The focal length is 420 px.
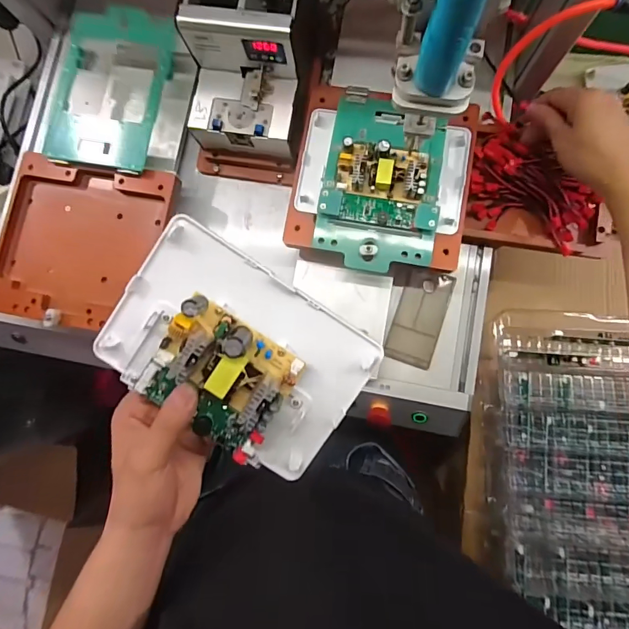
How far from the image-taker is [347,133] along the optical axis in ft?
1.554

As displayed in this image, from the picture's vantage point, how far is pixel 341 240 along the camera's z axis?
18.40 inches

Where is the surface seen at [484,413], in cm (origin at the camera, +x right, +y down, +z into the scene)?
(20.3, 11.6, 50.7)

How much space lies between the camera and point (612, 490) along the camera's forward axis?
1.567 feet

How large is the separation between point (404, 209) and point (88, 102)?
0.475 metres

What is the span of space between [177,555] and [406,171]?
0.470m

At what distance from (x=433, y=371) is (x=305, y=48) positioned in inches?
16.51

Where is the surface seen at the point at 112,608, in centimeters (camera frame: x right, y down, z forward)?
(-14.7, 21.4, 32.9)

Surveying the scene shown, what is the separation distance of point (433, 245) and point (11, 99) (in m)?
0.777

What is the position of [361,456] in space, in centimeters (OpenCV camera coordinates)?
(6.8, 20.0, 61.7)

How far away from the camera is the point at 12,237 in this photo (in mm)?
523

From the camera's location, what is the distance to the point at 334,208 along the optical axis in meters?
0.461

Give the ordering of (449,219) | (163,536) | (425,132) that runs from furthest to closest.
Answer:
(449,219)
(425,132)
(163,536)

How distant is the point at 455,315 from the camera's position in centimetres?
51.6

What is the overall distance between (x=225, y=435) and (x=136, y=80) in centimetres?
50.8

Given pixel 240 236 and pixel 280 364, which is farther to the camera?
pixel 240 236

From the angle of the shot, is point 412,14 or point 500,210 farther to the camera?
point 500,210

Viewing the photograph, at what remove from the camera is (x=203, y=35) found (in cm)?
42.5

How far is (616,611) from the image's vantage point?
1.498 feet

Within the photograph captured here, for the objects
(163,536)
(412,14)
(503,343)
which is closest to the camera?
(412,14)

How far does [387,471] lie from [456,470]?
10.7 centimetres

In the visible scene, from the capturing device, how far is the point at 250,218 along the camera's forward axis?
0.550 meters
